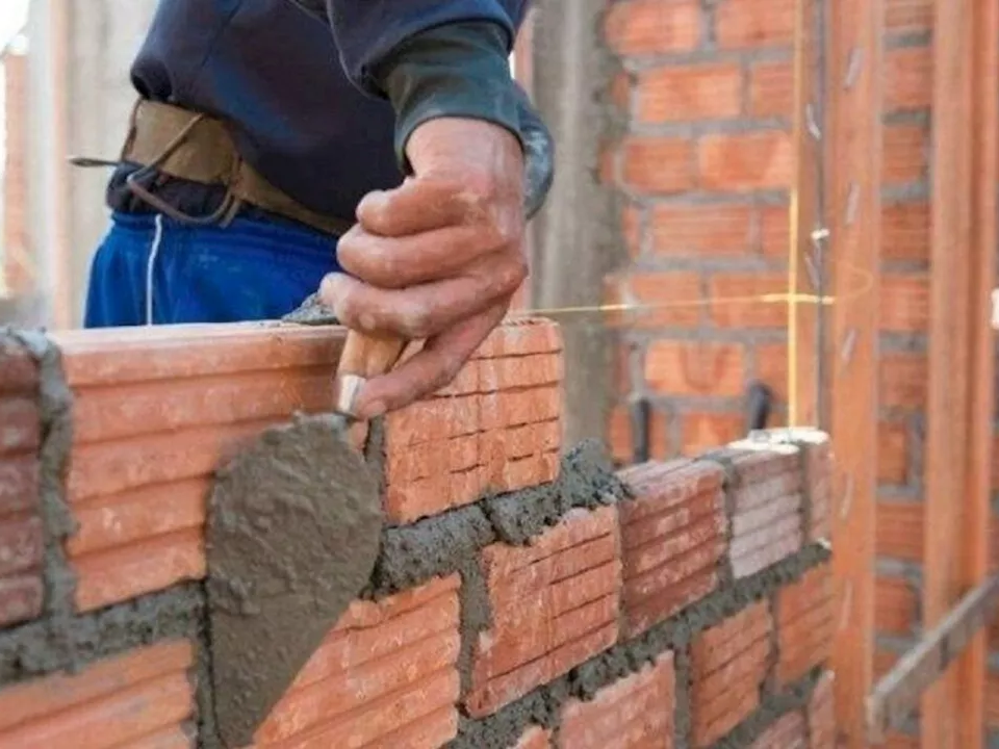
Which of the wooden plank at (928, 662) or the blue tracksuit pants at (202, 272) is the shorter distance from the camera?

the blue tracksuit pants

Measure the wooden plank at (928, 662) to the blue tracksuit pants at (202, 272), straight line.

1277 millimetres

